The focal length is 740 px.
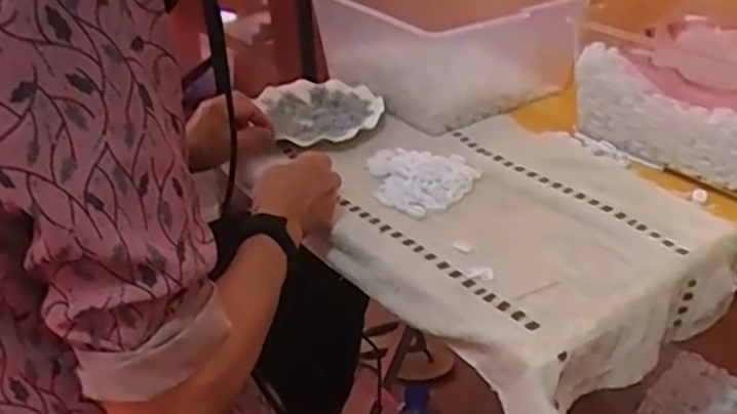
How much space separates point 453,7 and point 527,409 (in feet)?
1.937

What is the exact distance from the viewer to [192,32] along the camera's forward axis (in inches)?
66.00

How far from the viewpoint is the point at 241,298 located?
1.732 feet

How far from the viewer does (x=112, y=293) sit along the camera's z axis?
411mm

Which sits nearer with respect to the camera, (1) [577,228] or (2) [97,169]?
(2) [97,169]

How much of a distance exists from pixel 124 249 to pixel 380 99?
555mm

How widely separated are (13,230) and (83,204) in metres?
0.045

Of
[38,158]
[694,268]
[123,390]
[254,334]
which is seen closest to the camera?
[38,158]

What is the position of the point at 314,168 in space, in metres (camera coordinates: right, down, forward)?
(-0.051, -0.036, 0.693)

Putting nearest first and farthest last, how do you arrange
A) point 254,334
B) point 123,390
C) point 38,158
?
point 38,158 → point 123,390 → point 254,334

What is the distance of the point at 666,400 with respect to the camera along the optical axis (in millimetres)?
1099

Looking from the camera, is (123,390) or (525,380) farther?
(525,380)

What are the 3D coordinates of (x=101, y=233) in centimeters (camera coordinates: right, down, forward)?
(-14.3, 1.4, 39.4)

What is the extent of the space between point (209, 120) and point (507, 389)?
1.342 ft

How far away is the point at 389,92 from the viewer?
0.924 metres

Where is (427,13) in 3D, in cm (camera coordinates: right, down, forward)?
(7.9, -26.0, 99.0)

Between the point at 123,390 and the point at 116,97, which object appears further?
the point at 123,390

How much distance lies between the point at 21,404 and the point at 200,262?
152mm

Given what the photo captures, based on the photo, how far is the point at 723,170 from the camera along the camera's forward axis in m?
0.741

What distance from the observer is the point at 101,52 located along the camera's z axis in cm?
39.0

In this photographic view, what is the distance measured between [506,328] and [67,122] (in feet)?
1.236

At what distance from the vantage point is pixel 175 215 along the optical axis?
43.3cm

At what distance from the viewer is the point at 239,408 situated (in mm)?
600
